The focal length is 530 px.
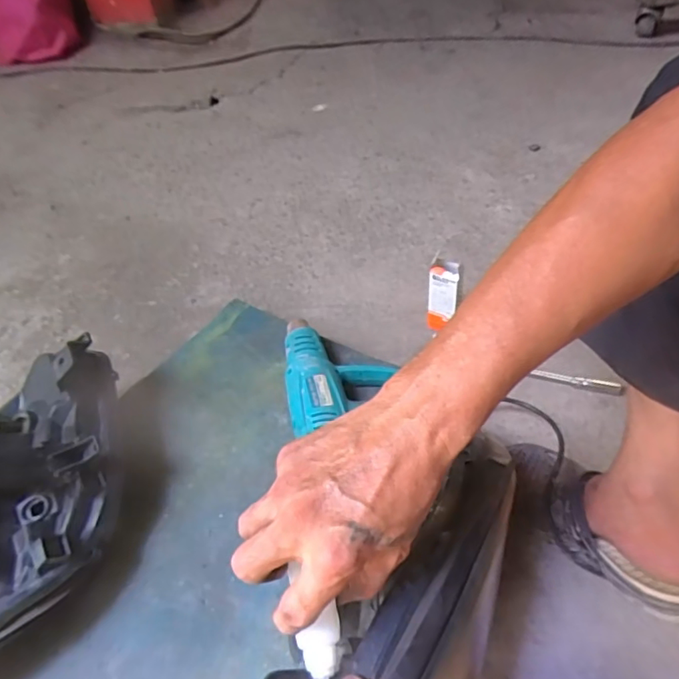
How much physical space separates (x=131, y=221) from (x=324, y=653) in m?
1.063

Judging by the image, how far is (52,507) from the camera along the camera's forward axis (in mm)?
581

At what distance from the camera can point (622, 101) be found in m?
1.296

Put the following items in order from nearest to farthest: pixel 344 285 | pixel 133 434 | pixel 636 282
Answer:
1. pixel 636 282
2. pixel 133 434
3. pixel 344 285

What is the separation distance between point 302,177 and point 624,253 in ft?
3.312

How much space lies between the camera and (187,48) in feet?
5.684

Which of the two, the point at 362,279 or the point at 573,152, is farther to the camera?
the point at 573,152

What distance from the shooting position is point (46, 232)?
3.847 ft

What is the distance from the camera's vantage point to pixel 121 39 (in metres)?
1.750

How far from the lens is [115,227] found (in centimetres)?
115.1

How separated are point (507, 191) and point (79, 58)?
4.826 ft

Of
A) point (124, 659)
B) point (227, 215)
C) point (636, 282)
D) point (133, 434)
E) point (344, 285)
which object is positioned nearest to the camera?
point (636, 282)

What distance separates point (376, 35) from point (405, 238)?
0.975 metres

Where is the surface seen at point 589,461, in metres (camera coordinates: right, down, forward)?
(0.326, 0.158, 0.690)

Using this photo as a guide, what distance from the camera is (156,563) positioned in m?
0.620

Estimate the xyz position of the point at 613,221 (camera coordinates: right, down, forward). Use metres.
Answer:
(0.147, -0.063, 0.283)

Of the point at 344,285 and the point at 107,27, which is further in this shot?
the point at 107,27

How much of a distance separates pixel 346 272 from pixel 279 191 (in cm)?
30.7

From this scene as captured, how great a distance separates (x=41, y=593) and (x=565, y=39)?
1.868m

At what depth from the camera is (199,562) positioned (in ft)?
2.020

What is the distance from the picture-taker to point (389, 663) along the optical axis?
322 mm

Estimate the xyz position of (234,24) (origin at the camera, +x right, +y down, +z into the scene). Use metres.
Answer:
(-0.365, -1.091, 1.837)

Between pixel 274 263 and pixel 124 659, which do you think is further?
pixel 274 263
